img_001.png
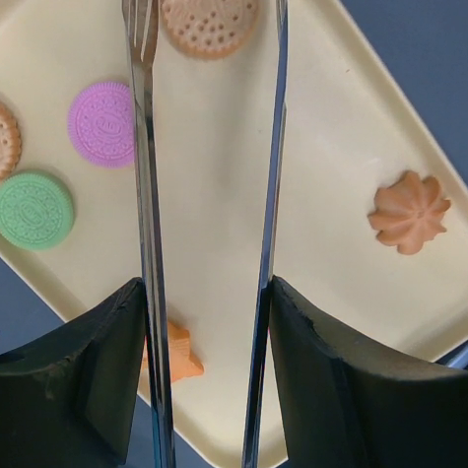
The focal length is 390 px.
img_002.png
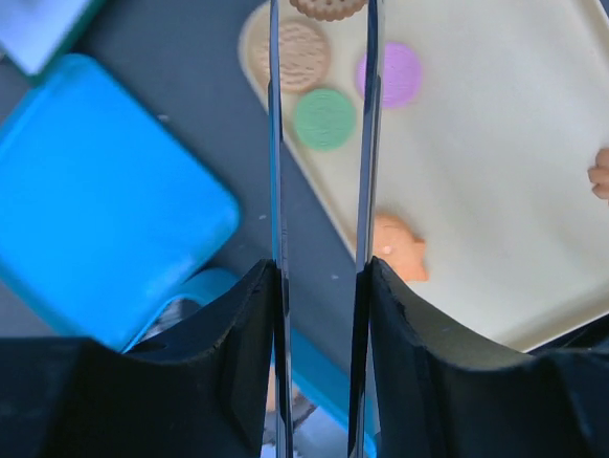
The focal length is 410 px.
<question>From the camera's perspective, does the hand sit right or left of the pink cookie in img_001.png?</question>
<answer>right</answer>
